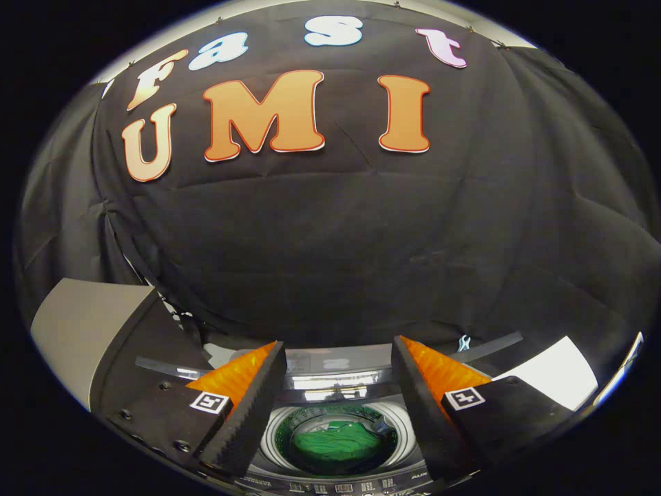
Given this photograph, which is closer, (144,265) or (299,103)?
(299,103)

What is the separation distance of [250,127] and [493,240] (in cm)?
91.6

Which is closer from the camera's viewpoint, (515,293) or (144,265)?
(515,293)

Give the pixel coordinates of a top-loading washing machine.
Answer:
[337, 475]

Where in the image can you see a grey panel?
(82,324)

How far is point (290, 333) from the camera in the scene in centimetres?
96.6

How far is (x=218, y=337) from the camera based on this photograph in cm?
116.5

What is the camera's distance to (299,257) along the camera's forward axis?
750mm

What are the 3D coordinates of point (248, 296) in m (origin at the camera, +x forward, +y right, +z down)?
(0.872, -0.339, 0.227)

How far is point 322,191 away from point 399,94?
0.428 meters

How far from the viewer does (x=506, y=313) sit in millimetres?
756

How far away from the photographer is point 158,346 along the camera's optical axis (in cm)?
21.1

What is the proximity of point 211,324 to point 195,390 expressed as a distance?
1243 millimetres

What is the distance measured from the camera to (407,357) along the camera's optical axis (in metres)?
0.112

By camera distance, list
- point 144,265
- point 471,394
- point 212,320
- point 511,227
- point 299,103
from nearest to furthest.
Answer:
point 471,394
point 299,103
point 511,227
point 144,265
point 212,320

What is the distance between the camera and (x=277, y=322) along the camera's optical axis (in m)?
0.939

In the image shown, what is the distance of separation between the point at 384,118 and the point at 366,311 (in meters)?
0.787

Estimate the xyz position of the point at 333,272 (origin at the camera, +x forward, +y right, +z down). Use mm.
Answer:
(777, 10, 97)

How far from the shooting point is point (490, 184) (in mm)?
594
